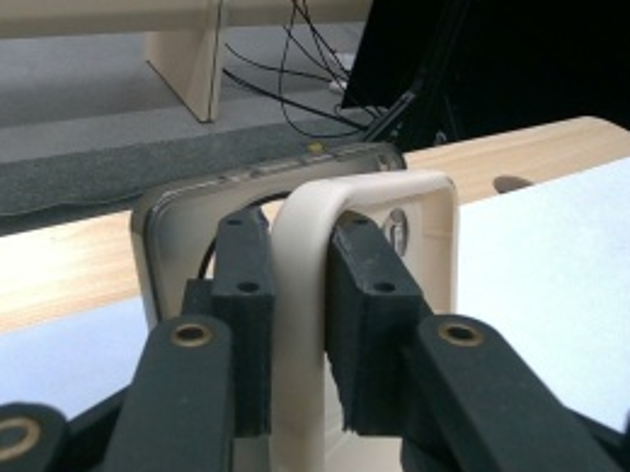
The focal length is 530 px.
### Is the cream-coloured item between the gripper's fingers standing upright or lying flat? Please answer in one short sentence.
The cream-coloured item is standing upright.

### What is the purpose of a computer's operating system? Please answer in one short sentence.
An operating system manages a computer's hardware and allows other programs to run on it.

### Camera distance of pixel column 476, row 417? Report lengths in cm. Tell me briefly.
Somewhere near 5.9 centimeters.

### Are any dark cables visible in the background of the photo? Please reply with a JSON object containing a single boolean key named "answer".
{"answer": true}

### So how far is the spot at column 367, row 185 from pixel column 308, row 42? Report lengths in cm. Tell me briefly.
Around 193.0 centimeters, point to point.

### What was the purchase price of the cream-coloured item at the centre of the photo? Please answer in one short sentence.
The purchase price cannot be determined from the photo.

